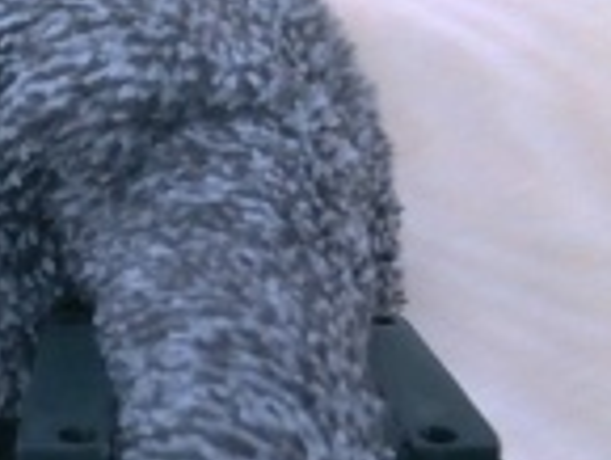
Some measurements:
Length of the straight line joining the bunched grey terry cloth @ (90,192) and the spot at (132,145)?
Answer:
0.6 cm
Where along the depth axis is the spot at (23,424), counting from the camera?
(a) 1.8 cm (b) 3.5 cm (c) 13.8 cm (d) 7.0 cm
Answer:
d
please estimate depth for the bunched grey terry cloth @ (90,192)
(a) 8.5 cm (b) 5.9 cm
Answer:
a
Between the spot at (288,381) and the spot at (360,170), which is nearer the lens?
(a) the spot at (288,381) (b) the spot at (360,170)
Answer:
a
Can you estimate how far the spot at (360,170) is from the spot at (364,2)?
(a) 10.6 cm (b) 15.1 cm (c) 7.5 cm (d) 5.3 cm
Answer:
c
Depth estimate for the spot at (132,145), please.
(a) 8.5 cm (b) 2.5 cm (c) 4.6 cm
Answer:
a
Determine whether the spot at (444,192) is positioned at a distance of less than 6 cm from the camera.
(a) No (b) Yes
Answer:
a
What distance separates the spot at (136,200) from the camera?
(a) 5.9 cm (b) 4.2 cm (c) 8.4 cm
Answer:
c
